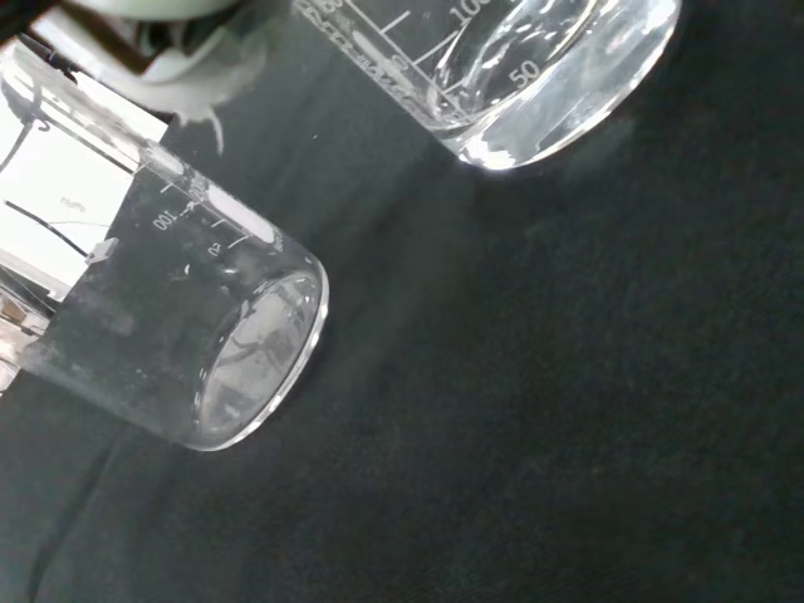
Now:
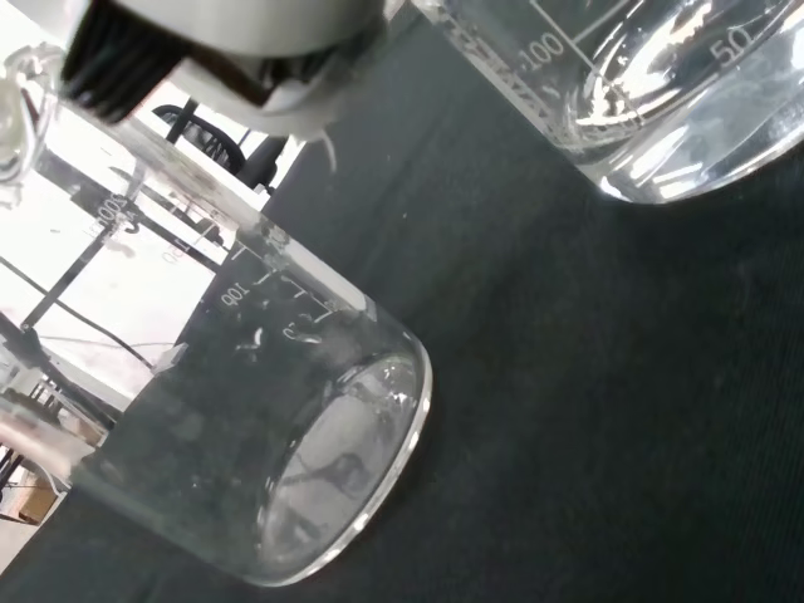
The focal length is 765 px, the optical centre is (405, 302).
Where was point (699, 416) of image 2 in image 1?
[488, 338]
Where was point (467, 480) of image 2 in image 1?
[348, 375]
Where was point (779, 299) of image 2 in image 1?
[546, 259]
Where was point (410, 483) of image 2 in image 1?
[309, 375]
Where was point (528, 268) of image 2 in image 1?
[403, 207]
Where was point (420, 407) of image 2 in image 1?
[319, 314]
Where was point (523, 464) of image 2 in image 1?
[384, 365]
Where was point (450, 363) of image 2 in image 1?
[343, 282]
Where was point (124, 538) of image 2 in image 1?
[80, 412]
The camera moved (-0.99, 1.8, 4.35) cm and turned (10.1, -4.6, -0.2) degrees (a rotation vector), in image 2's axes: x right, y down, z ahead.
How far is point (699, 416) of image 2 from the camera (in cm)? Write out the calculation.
Match in image 1: (488, 338)
Lens distortion: small
Corrected for the turn = (488, 338) rotated by (-10.1, 4.6, 0.2) degrees = (553, 478)
Shift in x = 553 - 699 = -146 px
Pixels from centre = 553 - 405 = 148 px
Depth = (focal length · move right - pixels from centre · move ahead) / shift = (765 · (-0.99) - 148 · 4.35) / (-146) = (-757.35 - 643.8) / (-146) = -1401.15 / (-146) = 9.6 cm
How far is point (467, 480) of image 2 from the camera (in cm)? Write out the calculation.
Match in image 1: (348, 375)
Lens distortion: small
Corrected for the turn = (348, 375) rotated by (-10.1, 4.6, 0.2) degrees = (408, 514)
Shift in x = 408 - 467 = -59 px
Pixels from centre = 408 - 405 = 3 px
Depth = (focal length · move right - pixels from centre · move ahead) / shift = (765 · (-0.99) - 3 · 4.35) / (-59) = (-757.35 - 13.05) / (-59) = -770.4 / (-59) = 13.1 cm
